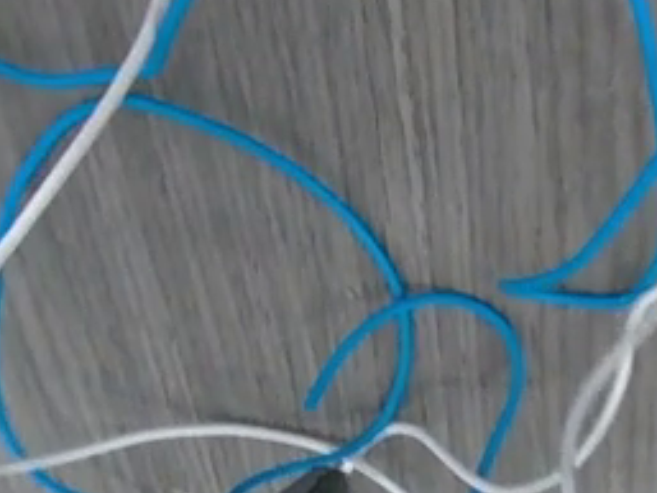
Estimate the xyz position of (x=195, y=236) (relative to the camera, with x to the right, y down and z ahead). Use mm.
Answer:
(-20, -1, 186)

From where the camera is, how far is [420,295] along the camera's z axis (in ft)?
0.583

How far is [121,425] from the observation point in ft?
0.689

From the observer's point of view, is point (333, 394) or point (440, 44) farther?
point (333, 394)

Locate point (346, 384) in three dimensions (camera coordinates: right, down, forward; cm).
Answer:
(0.4, 2.4, 19.4)

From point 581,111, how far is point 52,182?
78 mm

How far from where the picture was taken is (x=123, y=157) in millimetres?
182

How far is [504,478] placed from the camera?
196mm

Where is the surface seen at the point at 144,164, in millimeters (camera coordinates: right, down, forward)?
(-27, -12, 181)

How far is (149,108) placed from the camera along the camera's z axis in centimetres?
17.4

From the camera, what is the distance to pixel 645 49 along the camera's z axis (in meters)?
0.148

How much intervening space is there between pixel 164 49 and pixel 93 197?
0.098ft

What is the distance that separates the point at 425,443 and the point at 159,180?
6.3 cm

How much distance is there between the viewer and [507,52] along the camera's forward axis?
0.158 m

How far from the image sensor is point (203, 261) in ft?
0.616

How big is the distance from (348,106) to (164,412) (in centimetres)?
7.1

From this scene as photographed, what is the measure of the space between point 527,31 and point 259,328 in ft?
0.226

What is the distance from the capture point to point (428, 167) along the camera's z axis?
16.9 centimetres

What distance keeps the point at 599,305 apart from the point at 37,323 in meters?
0.095
